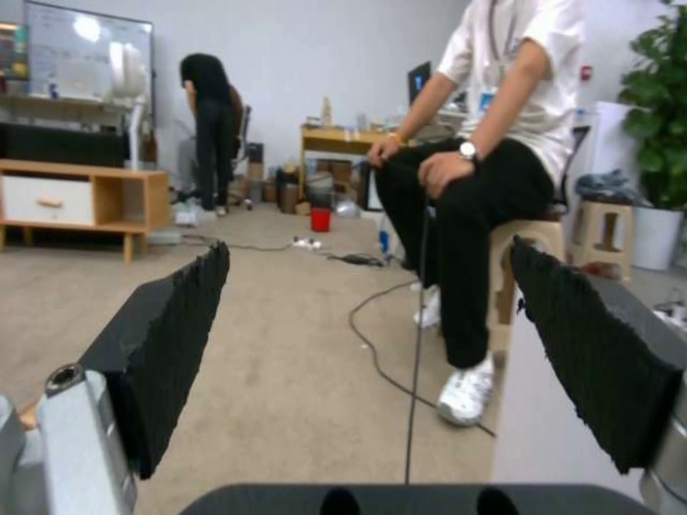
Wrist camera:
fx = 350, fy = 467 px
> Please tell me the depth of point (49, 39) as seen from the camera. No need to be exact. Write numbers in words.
four hundred ten centimetres
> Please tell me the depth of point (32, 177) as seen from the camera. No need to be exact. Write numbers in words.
one hundred eighty-five centimetres
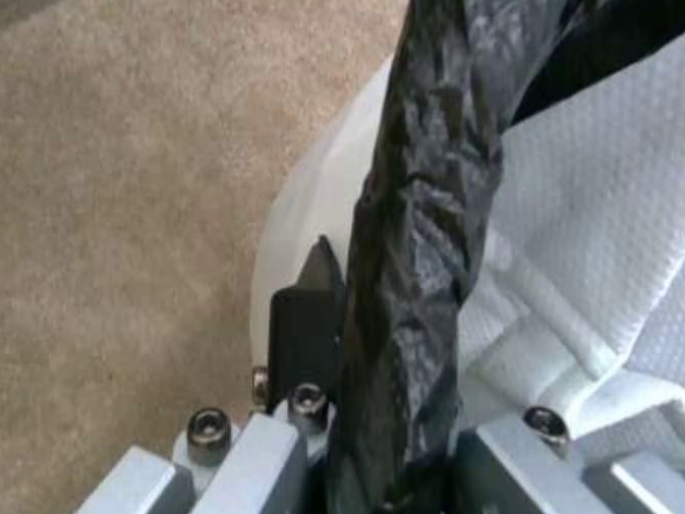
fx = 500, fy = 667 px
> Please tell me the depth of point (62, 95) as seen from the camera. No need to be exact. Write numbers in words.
forty-one centimetres
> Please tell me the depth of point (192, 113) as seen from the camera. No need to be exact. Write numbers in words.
forty-six centimetres
